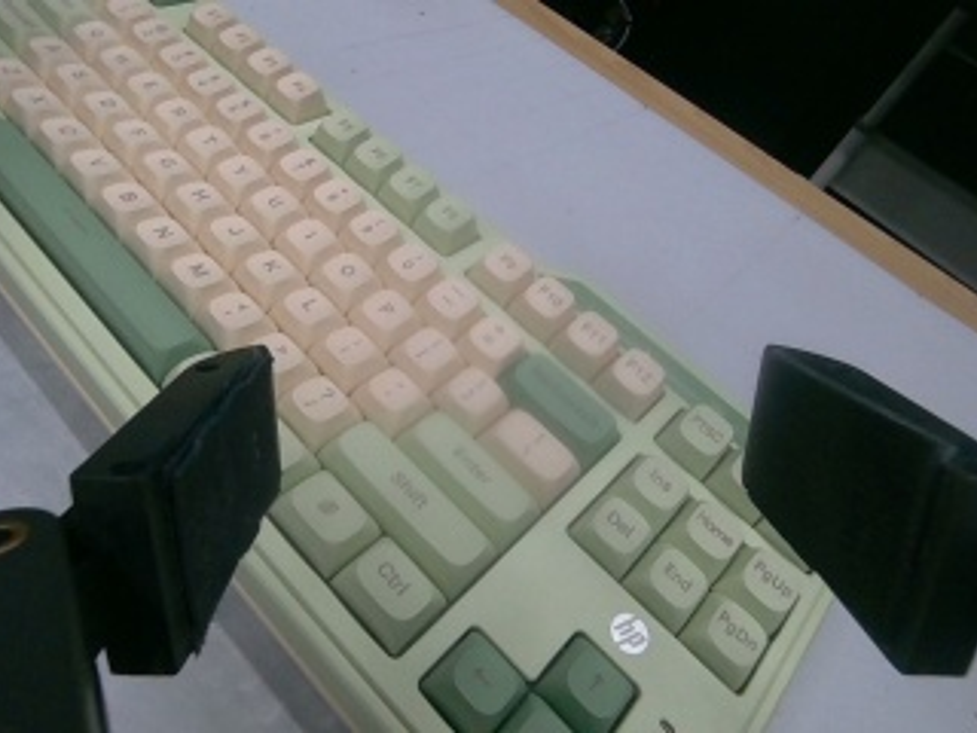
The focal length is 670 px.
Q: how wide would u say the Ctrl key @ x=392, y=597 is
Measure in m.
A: A gripper closing on the Ctrl key @ x=392, y=597 needs an opening of about 0.022 metres.
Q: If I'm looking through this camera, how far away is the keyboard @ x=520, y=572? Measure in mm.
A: The keyboard @ x=520, y=572 sits 170 millimetres from the camera.
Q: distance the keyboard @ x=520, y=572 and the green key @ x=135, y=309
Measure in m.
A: From the keyboard @ x=520, y=572 to the green key @ x=135, y=309 it is 0.126 metres.
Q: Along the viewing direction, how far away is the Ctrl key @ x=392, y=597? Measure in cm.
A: Looking through the camera, the Ctrl key @ x=392, y=597 is about 15.1 centimetres away.
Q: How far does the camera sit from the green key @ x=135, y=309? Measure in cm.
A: The green key @ x=135, y=309 lies at roughly 18.2 centimetres from the camera.
